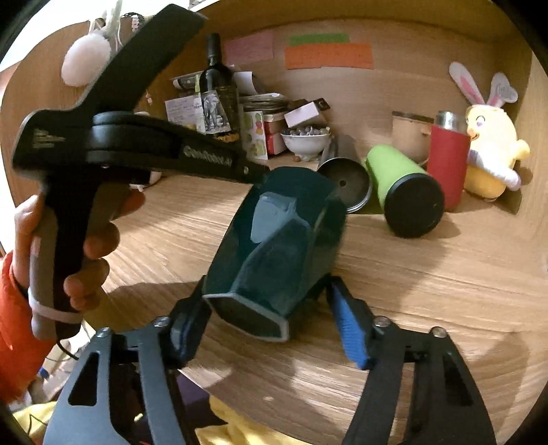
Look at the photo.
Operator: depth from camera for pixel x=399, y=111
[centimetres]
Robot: 34.7 cm
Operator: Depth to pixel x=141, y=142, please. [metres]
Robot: 0.059 m
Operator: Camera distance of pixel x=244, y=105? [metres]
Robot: 0.389 m
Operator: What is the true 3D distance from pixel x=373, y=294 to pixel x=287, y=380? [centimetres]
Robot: 8.2 cm
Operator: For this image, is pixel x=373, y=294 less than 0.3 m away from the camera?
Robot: Yep
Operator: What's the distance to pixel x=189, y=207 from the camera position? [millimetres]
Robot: 273 mm
